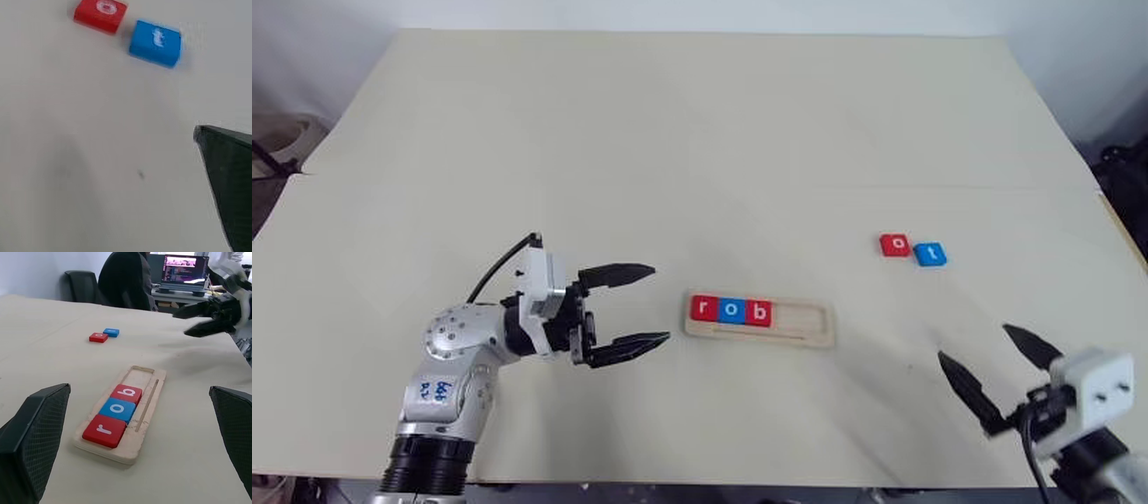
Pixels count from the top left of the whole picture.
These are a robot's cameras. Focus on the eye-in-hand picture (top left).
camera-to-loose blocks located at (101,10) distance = 25.4 cm
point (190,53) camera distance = 26.1 cm
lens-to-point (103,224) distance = 15.3 cm
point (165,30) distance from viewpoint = 25.9 cm
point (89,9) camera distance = 25.0 cm
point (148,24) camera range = 25.7 cm
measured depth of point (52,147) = 17.2 cm
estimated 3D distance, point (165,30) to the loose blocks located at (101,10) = 4.9 cm
